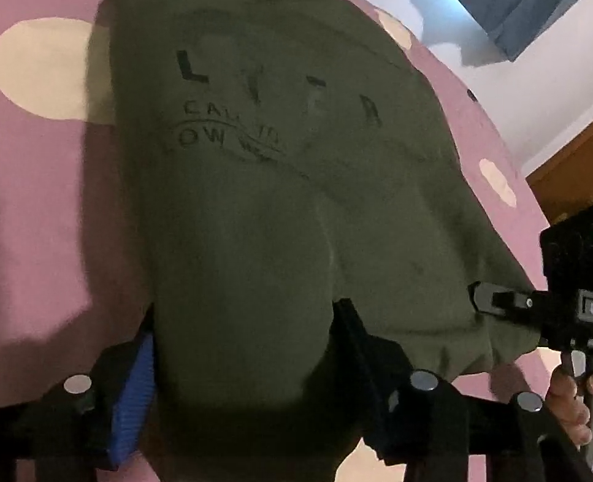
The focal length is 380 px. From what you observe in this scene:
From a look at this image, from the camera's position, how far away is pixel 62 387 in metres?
0.069

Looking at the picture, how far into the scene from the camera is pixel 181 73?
13.2cm

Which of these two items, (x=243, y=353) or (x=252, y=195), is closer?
(x=243, y=353)

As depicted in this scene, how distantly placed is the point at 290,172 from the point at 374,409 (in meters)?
0.082

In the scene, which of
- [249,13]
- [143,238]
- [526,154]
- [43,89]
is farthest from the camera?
[526,154]

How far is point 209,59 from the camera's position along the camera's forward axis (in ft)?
0.470

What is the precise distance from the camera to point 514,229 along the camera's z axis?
0.499m

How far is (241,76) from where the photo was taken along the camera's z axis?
0.149m

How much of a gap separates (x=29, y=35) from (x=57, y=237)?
13.2cm

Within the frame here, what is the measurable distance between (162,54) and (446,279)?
17.8cm

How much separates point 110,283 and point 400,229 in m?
0.133

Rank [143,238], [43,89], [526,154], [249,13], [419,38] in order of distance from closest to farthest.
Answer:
[143,238] < [43,89] < [249,13] < [419,38] < [526,154]

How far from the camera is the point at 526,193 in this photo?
681 mm

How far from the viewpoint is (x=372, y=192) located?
0.176 meters

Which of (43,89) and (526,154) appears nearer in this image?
(43,89)

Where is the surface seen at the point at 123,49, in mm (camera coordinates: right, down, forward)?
(-80, -91, 147)

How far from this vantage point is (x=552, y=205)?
6.302 feet

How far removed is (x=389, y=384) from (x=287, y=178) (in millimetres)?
72

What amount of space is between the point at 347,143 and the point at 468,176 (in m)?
0.366

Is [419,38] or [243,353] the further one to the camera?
[419,38]

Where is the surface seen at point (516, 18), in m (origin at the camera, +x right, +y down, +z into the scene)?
(0.630, -0.587, 0.769)

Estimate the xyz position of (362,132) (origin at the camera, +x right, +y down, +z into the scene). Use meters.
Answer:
(0.034, -0.054, 0.183)

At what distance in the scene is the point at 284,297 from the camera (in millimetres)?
102
